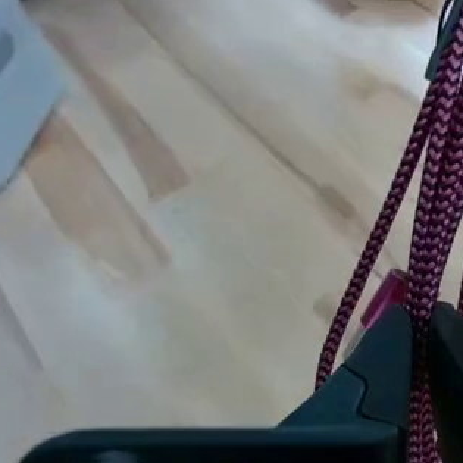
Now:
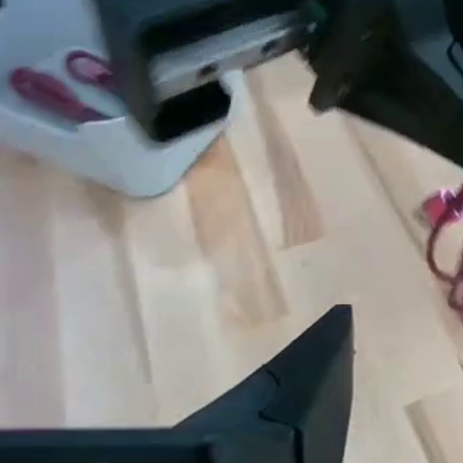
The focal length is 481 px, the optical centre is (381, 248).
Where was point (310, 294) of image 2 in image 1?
[190, 236]
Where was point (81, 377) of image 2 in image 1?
out of view
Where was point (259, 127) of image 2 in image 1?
[91, 98]
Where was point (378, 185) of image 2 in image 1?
[231, 120]
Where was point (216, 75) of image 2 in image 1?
moved
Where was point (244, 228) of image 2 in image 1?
[103, 196]
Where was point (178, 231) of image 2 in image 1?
[31, 219]
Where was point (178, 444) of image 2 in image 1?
on the gripper
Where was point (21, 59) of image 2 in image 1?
out of view
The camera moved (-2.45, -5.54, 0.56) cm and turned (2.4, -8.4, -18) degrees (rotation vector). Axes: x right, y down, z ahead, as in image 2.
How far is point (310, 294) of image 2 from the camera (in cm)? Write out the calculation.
In image 1: (190, 236)
Lens distortion: small
Without the rotation = (190, 236) rotated by (-2.4, 8.4, 18) degrees = (276, 211)
Disparity in y = 211 - 294 = -83 px
Pixels from centre = 211 - 248 = -37 px
Depth = (focal length * move down - pixels from centre * move ahead) / disparity = (481 * (-5.54) - (-37) * 0.56) / (-83) = (-2664.74 - (-20.72)) / (-83) = -2644.02 / (-83) = 31.9 cm
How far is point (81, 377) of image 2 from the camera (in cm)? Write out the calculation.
In image 1: out of view, so can't triangulate
Depth ~ 27.3 cm
